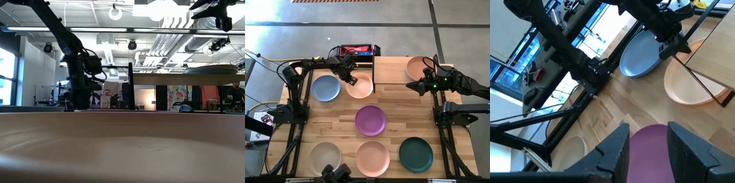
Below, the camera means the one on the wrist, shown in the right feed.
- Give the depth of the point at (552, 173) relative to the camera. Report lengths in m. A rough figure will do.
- approx. 0.04 m
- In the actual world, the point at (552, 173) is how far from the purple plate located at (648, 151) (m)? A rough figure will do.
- approx. 0.45 m
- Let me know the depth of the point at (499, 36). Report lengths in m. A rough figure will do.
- approx. 3.01 m
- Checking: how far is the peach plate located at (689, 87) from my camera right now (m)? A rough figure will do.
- approx. 0.47 m
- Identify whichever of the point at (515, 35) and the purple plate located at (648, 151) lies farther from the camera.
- the point at (515, 35)
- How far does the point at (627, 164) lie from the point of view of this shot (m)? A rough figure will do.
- approx. 0.09 m
